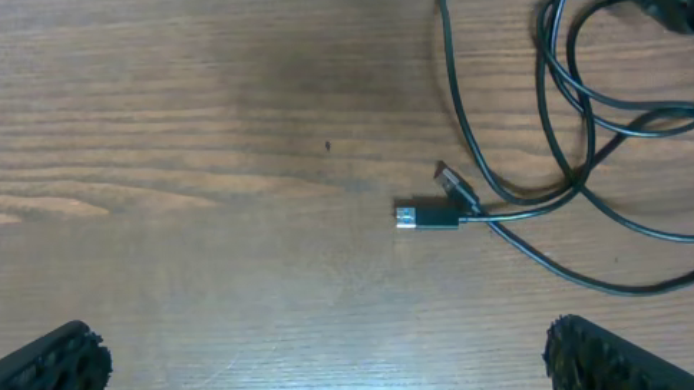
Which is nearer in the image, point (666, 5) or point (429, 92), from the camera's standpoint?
point (666, 5)

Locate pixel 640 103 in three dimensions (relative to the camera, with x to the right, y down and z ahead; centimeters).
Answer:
(20.2, -6.3, 32.8)

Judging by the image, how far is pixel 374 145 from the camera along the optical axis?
31.9 centimetres

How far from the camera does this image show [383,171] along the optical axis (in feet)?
1.038

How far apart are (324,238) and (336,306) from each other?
44 mm

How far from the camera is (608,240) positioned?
31.5 cm

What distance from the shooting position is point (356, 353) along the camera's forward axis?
299 millimetres

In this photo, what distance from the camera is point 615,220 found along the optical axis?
1.037 ft

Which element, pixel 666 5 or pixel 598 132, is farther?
pixel 598 132

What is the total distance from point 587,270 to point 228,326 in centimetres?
23.6

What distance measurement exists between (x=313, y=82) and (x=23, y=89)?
20.7cm

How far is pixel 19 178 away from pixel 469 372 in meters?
0.327

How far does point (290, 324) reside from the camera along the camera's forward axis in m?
0.300

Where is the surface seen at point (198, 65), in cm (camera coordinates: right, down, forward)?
(-10.6, -9.2, 32.3)

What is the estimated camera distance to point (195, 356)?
0.295 m

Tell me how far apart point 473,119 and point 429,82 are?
40 mm

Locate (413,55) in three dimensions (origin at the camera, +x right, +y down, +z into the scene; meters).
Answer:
(0.047, -0.099, 0.330)

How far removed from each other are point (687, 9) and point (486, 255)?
0.571 ft

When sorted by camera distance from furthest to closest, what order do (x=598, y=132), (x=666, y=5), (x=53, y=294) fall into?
1. (x=598, y=132)
2. (x=53, y=294)
3. (x=666, y=5)

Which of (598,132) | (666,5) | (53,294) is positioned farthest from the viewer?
(598,132)

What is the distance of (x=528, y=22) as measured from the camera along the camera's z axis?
0.336 metres

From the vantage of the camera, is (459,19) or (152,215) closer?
(152,215)

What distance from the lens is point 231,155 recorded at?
31.4 centimetres
